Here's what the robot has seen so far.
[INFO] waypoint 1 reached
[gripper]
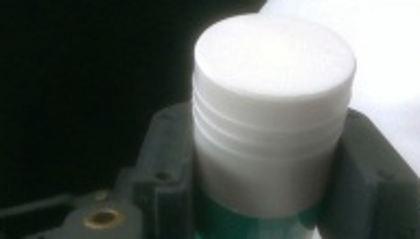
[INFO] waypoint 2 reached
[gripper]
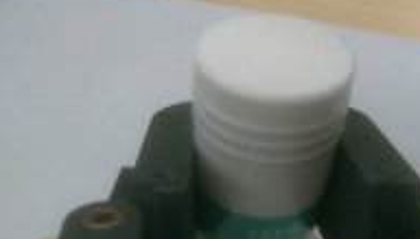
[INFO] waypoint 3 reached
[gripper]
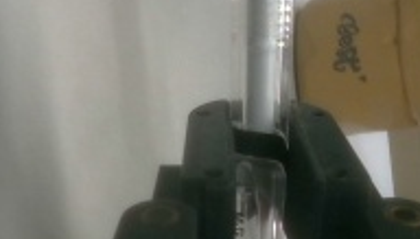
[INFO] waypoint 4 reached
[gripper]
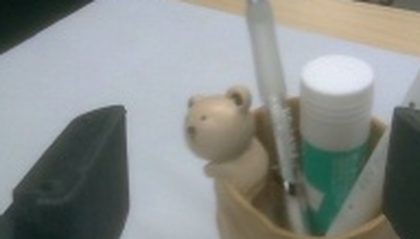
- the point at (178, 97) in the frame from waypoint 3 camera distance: 17.2 cm.
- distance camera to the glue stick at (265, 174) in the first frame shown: 7.9 cm.
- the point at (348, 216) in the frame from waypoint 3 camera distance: 7.5 cm.
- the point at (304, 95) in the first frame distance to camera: 7.3 cm.
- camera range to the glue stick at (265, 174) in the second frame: 7.7 cm.
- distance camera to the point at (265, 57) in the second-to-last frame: 9.2 cm.
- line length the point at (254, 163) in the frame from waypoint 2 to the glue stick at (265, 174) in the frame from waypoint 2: 0.3 cm.
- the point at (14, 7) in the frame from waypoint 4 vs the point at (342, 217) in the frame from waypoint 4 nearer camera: The point at (342, 217) in the frame from waypoint 4.
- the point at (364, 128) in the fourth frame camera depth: 17.1 cm.
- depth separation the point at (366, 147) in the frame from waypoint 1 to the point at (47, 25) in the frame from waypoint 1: 103.0 cm.
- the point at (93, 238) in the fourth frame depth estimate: 7.7 cm.
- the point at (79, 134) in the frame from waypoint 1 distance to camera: 118.9 cm.
